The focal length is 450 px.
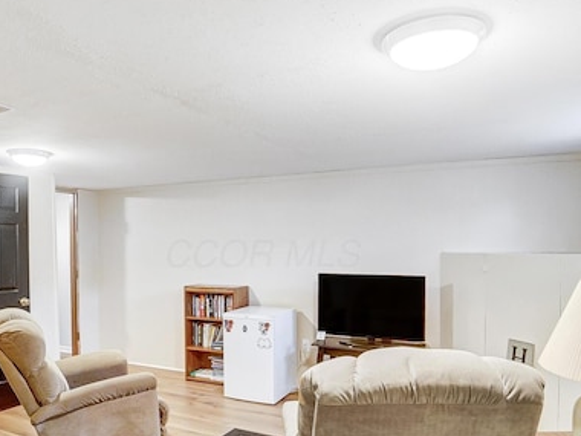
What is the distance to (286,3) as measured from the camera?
4.49ft

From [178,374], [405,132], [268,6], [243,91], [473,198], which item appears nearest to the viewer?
[268,6]

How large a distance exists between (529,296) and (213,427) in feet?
8.24

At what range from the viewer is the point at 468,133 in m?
3.04

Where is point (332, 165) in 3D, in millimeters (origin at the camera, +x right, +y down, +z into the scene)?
(376, -467, 4200)

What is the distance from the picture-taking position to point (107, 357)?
3.19 m

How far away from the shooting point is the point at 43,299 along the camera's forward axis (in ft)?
13.3

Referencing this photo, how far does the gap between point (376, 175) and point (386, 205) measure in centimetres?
31

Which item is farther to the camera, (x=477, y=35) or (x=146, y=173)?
(x=146, y=173)

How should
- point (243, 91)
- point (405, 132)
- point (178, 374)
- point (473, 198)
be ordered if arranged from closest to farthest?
point (243, 91)
point (405, 132)
point (473, 198)
point (178, 374)

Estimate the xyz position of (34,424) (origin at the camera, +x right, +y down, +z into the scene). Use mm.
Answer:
(-1450, 1167, 2355)

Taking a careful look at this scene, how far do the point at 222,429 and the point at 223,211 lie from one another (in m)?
2.34

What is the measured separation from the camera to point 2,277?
3.71m

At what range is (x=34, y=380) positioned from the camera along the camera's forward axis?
2314mm

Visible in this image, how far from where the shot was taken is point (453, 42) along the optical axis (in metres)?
1.53

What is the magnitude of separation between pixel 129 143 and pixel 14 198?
159 centimetres

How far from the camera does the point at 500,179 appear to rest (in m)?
3.97

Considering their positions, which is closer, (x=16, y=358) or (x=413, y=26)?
(x=413, y=26)

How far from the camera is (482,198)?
13.2 ft

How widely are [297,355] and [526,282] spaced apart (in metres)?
2.38

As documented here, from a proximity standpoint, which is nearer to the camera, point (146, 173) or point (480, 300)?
point (480, 300)

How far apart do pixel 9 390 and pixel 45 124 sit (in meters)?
2.59

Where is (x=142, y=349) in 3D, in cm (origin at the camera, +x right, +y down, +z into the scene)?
(-182, 162, 526)
